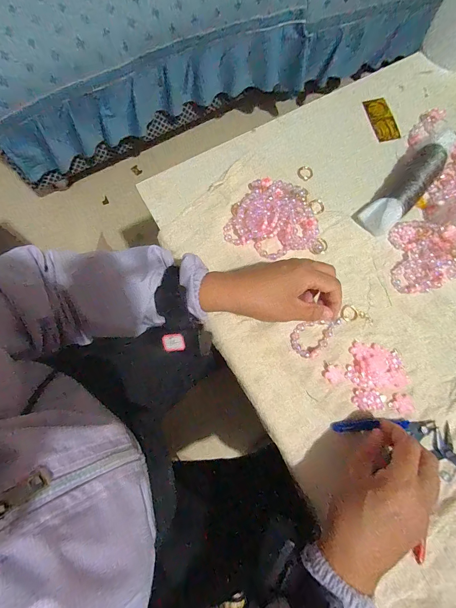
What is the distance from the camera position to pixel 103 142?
844 mm

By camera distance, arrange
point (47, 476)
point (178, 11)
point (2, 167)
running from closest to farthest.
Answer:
point (47, 476) → point (178, 11) → point (2, 167)

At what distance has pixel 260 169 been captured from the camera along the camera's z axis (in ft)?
1.428

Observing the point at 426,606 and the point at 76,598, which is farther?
the point at 426,606

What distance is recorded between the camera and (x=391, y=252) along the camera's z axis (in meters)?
0.406

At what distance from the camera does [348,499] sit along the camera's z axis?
0.898 ft

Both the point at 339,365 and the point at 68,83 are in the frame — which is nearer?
the point at 339,365

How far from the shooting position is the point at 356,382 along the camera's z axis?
36.2 centimetres

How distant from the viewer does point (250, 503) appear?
0.392 m

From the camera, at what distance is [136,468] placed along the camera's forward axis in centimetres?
21.5

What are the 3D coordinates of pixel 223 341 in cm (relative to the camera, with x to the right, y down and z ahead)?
(-0.6, 5.0, 37.9)

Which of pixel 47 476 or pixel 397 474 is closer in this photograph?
pixel 47 476

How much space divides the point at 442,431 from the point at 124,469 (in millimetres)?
369

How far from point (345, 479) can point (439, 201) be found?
40.0cm

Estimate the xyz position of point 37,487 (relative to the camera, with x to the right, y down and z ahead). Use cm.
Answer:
(-10.2, 9.8, 15.3)

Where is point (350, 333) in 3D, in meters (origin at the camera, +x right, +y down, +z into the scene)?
(0.162, 0.039, 0.379)

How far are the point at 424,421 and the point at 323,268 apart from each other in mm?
228

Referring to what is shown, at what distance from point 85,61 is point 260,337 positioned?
0.766 meters

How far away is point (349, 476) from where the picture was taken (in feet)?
0.956

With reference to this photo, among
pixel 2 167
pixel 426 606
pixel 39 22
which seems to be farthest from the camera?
pixel 2 167

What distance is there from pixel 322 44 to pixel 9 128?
2.955ft

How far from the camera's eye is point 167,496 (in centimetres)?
41.6

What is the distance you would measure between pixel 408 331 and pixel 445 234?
152mm
